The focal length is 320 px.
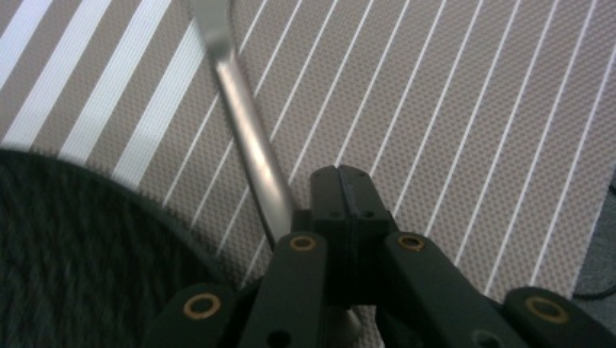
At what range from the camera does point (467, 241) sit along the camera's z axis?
0.11 meters

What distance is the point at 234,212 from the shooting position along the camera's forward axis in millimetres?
113

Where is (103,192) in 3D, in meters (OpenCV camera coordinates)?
(-0.060, 0.005, 0.092)

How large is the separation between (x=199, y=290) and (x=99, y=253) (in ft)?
0.18

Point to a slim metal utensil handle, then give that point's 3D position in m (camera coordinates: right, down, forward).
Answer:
[250, 145], at (-0.020, -0.010, 0.113)

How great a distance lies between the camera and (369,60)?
0.12 metres

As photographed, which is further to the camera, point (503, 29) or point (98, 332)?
point (503, 29)

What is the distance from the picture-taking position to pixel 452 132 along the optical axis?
0.11 m

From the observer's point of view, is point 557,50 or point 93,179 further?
point 557,50

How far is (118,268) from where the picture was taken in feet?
0.31

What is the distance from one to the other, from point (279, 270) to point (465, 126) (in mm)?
89

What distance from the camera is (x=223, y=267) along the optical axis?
0.11 metres

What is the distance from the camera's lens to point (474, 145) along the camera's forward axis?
0.11m

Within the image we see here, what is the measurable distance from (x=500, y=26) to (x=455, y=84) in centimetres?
2.9

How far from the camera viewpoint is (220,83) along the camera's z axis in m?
0.12

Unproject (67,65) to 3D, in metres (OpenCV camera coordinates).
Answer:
(-0.093, -0.042, 0.122)

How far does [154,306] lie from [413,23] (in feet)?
0.43
